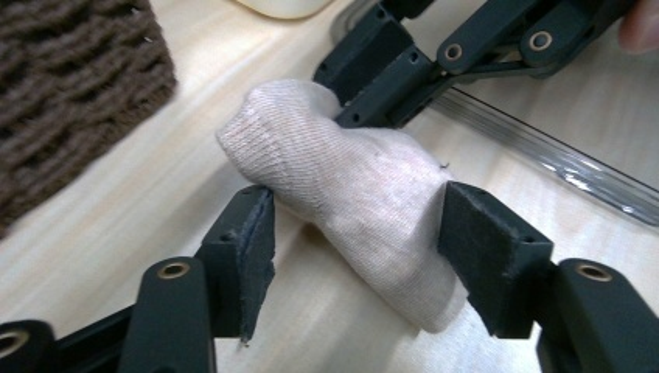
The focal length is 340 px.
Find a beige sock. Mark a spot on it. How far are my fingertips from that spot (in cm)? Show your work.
Where the fingertips would meet: pixel (358, 209), depth: about 11.4 cm
Beige sock: pixel (353, 199), depth: about 9.5 cm
Forward = object depth - fingertip depth = 9.5 - 11.4 = -1.9 cm
Right of the fingertips: about -0.3 cm
Down from the fingertips: about -0.4 cm
Distance = sqrt(forward^2 + right^2 + down^2) = sqrt((-1.9)^2 + (-0.3)^2 + (-0.4)^2) = 2.0 cm
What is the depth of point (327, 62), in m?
0.125
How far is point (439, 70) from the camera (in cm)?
10.8
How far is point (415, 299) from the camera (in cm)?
10.0
